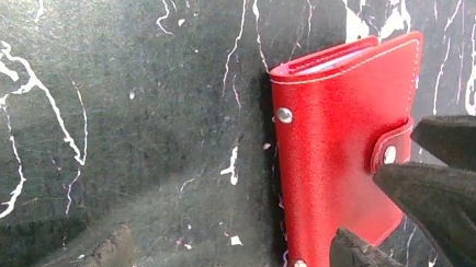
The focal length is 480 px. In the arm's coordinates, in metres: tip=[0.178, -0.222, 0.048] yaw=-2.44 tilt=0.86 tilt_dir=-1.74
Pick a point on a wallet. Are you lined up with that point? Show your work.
Wallet: at (342, 88)
Where the gripper would land if lowered vertically: (165, 202)
Offset right in the picture ≈ 0.066 m
Offset up in the picture ≈ 0.038 m
Picture right, in the arm's axes = (cos(yaw), sin(yaw)) = (cos(-2.44), sin(-2.44)) = (-0.764, -0.645)
Picture up, in the arm's axes = (-sin(yaw), cos(yaw)) = (0.645, -0.764)
Move = offset right * picture right + offset up * picture up = 0.066 * (-0.764, -0.645) + 0.038 * (0.645, -0.764) = (-0.026, -0.072) m
New position = tip + move = (0.178, -0.222) + (-0.026, -0.072) = (0.152, -0.294) m
Length of the move = sqrt((-0.026)^2 + (-0.072)^2) = 0.077 m
Lined up (within 0.02 m)? 0.077 >= 0.02, so no
